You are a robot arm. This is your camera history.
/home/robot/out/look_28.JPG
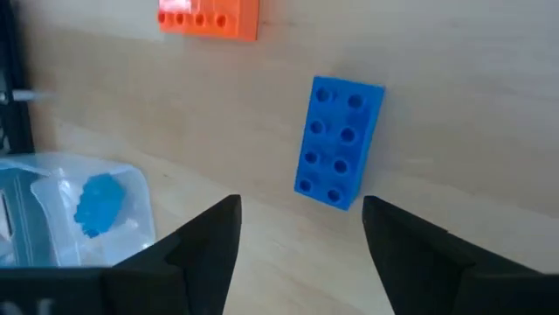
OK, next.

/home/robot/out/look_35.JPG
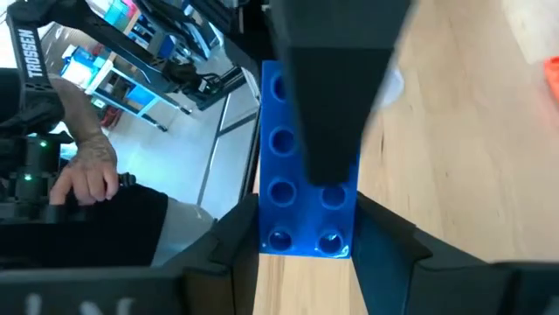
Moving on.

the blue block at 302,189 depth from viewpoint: 3.5 inches
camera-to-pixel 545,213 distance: 8.1 inches
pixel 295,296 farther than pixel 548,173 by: 4.3 inches
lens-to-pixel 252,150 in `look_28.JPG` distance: 7.5 inches
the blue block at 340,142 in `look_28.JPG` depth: 5.5 inches
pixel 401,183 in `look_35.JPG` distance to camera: 11.6 inches
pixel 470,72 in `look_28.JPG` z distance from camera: 4.8 inches
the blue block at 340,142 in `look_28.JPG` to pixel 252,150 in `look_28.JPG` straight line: 2.8 inches
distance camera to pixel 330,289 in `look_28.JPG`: 7.3 inches
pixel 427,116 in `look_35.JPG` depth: 12.1 inches
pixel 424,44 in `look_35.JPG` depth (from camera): 14.0 inches
